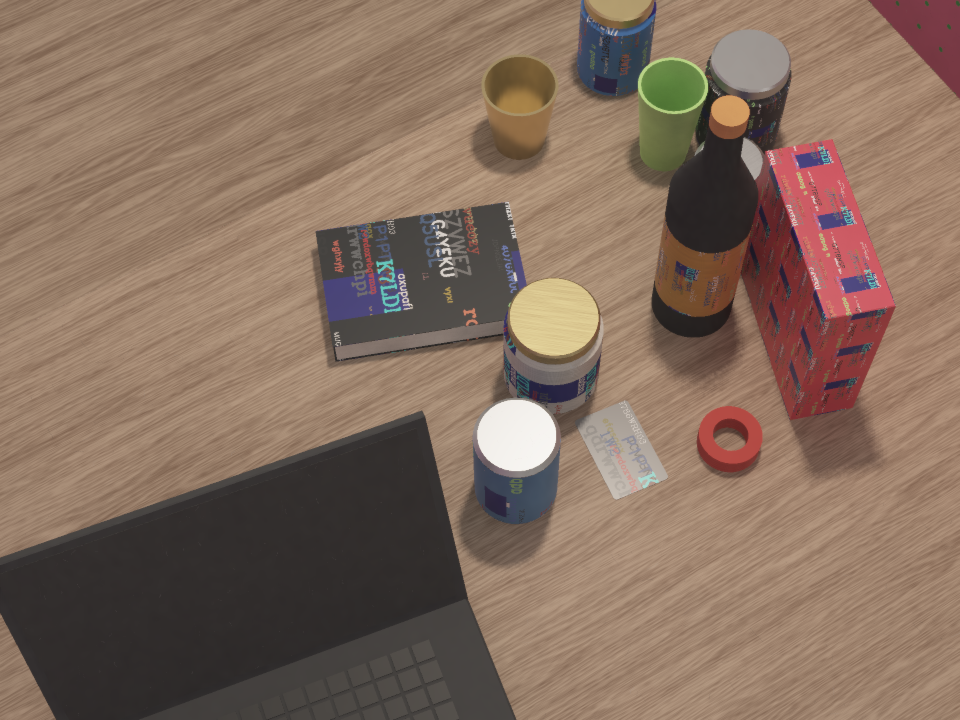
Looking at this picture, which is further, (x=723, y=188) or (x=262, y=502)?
(x=723, y=188)

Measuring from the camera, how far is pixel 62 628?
126.0cm

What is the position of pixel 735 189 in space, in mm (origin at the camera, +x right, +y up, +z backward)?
(211, 141, -1339)

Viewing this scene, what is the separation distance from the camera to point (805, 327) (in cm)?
137.7

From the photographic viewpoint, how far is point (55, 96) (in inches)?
110.85

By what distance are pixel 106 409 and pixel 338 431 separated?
0.710 ft

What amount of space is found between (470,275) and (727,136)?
1.091 feet

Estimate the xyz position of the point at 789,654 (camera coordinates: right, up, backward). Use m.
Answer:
(0.263, -0.250, -1.380)

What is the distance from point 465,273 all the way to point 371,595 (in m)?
0.34

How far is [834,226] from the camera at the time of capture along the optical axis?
4.457 feet

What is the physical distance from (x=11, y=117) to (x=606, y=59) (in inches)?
59.80

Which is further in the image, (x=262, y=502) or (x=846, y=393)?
(x=846, y=393)

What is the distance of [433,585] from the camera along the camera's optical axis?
137.0 cm

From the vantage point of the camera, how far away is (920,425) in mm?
1479

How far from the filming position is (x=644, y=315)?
153.7 centimetres

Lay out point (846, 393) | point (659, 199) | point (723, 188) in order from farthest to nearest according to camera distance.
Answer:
point (659, 199)
point (846, 393)
point (723, 188)

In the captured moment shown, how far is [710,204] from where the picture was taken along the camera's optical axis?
4.414 feet

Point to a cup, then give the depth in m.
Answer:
(519, 95), 1.616 m
